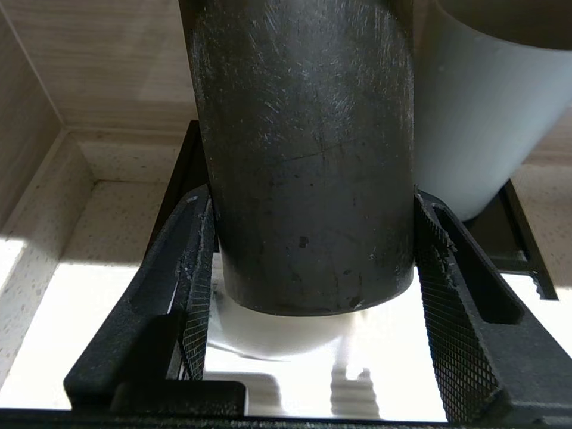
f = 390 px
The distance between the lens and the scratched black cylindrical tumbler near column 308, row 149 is 8.8 centimetres.
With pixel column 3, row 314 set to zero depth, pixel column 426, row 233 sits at -11.4 centimetres.
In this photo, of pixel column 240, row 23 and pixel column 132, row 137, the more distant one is pixel column 132, row 137.
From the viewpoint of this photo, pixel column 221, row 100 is 9.1 centimetres away.
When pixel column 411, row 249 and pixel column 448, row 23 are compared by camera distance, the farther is pixel column 448, row 23.
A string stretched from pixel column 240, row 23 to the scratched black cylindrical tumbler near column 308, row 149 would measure 3.1 centimetres.
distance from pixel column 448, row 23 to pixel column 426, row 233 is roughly 9.6 centimetres
